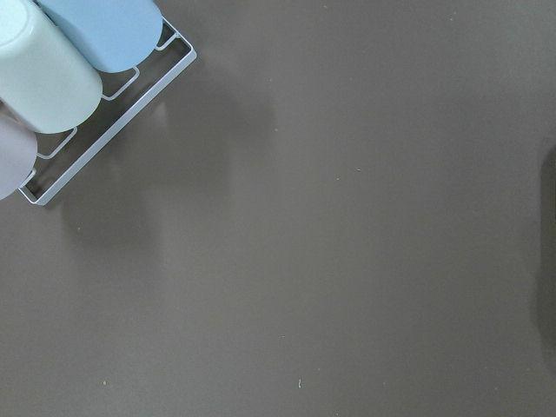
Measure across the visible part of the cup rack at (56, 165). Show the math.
Real size ~ 23.0 cm
Edge pixels: (20, 190), (180, 35)
Size in the image = sqrt((180 - 20)**2 + (190 - 35)**2) = 223 px
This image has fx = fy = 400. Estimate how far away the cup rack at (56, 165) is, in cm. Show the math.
Depth = focal length * real size / size in the image = 400 * 23.0 / 223 = 41.3 cm
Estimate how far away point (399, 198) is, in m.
0.38
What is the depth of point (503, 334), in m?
0.36
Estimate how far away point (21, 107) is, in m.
0.30
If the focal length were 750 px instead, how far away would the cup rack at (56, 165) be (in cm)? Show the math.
Depth = focal length * real size / size in the image = 750 * 23.0 / 223 = 77.4 cm
